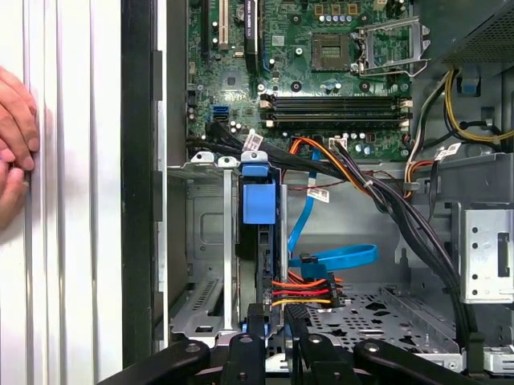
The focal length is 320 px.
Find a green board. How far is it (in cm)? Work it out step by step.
Position in the image: (222, 82)
Edges: (189, 80), (409, 80)
Span in the image = 409 - 189 = 220 px
True span ≈ 24.3 cm
Depth = focal length · true span / span in the image = 320 · 24.3 / 220 = 35.3 cm
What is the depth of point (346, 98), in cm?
34.2
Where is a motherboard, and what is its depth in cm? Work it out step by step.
Position in the image: (275, 75)
Edges: (189, 80), (409, 80)
Span in the image = 409 - 189 = 220 px
True span ≈ 24.3 cm
Depth = focal length · true span / span in the image = 320 · 24.3 / 220 = 35.3 cm
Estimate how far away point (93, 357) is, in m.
0.374
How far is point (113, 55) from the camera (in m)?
0.375
